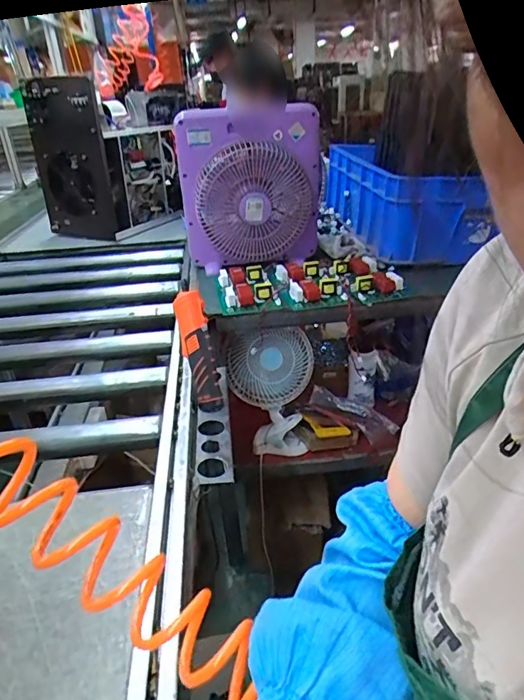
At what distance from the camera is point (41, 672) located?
1.314 feet

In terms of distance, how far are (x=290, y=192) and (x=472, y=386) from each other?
91.8 cm

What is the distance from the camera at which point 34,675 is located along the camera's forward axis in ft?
1.306

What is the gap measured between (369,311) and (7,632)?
77.6 centimetres

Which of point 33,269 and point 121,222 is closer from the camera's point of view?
point 33,269

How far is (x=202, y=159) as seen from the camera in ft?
3.492

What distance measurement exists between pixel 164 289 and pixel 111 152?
557mm

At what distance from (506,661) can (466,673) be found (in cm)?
2.2

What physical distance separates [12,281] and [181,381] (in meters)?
0.716

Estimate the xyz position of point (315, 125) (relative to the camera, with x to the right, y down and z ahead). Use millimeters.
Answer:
(118, -498, 1077)

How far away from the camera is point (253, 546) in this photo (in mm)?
1297

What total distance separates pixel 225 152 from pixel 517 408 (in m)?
0.984

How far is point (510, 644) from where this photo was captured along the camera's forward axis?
8.09 inches

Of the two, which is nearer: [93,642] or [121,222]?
[93,642]

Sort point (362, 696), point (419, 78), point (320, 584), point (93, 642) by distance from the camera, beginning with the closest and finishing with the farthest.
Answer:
point (362, 696) → point (320, 584) → point (93, 642) → point (419, 78)

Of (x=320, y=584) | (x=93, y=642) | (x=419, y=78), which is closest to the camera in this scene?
(x=320, y=584)

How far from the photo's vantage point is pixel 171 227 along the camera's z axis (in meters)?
1.612

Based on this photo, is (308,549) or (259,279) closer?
(259,279)

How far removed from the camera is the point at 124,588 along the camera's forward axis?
0.331 metres

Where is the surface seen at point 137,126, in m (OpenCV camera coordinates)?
(-0.399, -0.713, 1.547)

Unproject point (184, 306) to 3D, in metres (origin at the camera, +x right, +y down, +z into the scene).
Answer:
(-0.122, -0.068, 0.764)

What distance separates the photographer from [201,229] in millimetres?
1103

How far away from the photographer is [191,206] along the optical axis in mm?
1095
